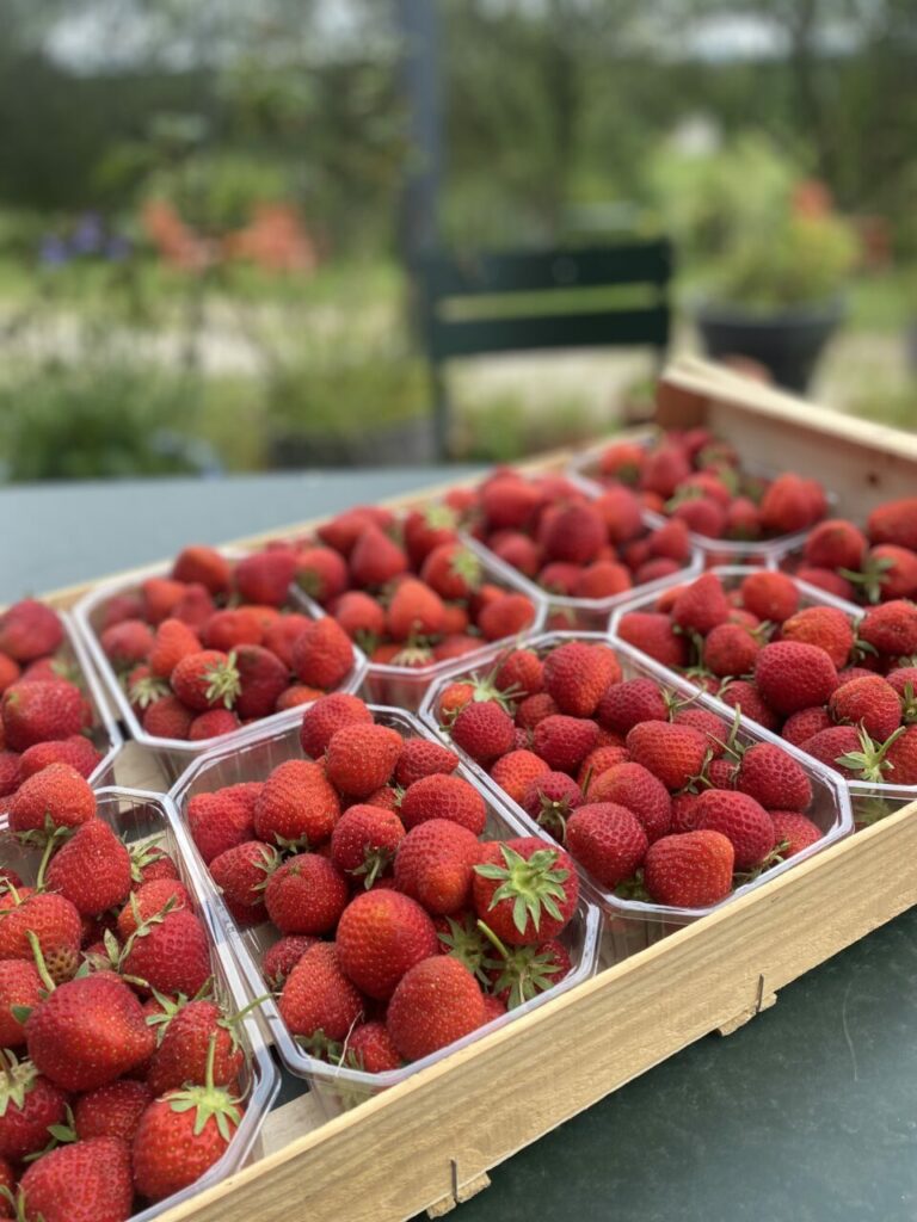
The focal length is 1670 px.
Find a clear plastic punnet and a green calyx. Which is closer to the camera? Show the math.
Clear plastic punnet: pixel (748, 734), depth ≈ 62.4 cm
Green calyx: pixel (527, 884), depth ≈ 53.6 cm
Comparison: 53.6 < 62.4
Closer to the camera: green calyx
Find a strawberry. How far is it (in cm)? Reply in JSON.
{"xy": [183, 1136], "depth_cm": 48.7}
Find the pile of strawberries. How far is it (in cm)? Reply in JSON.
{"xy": [628, 775], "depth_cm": 58.6}
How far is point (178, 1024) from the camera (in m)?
0.510
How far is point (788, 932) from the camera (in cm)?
56.7
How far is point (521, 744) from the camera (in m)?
0.640
